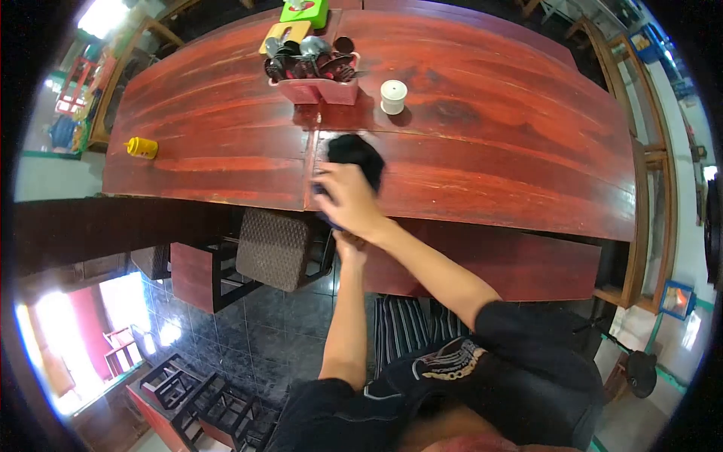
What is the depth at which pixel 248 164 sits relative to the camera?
0.485m

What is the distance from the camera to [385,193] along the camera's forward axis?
46.7cm

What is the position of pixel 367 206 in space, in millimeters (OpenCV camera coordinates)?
(-2, -40, 390)

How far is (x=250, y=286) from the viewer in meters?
1.049

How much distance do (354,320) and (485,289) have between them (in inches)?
9.47

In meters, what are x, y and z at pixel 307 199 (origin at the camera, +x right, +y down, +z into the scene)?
(-0.129, -0.066, 0.480)

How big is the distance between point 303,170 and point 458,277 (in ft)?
1.240

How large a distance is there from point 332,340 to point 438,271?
0.733 ft

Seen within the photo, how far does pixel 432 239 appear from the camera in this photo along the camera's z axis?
0.796 metres

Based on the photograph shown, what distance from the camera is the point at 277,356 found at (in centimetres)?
137.8

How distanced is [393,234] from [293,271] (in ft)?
1.758

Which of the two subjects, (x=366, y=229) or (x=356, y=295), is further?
(x=356, y=295)

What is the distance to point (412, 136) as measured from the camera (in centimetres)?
46.1

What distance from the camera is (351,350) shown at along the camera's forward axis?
362 millimetres

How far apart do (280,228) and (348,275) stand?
1.430 feet

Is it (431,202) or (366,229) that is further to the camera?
(431,202)

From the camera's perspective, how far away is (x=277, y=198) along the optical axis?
48.6 cm

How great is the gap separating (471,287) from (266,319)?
140.4 centimetres

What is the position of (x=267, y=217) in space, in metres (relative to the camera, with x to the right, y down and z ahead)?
(-0.363, -0.047, 0.781)

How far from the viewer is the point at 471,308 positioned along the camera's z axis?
1.064 feet
